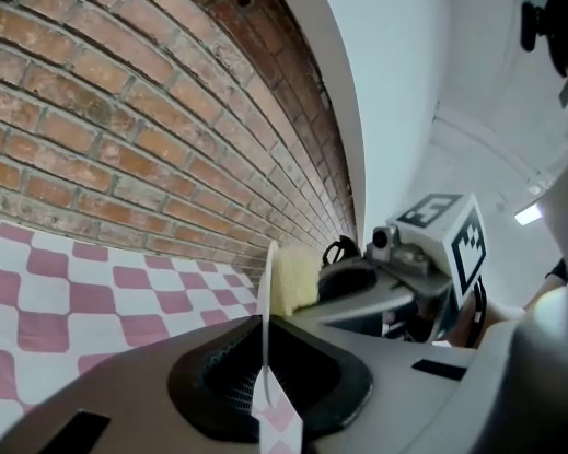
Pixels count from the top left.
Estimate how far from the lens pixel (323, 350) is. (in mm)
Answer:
59
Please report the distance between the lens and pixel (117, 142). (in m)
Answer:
0.197
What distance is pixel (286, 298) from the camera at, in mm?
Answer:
110
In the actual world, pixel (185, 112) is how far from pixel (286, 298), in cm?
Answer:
37.5
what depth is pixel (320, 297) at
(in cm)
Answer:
15.6
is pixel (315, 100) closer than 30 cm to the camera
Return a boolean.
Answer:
false
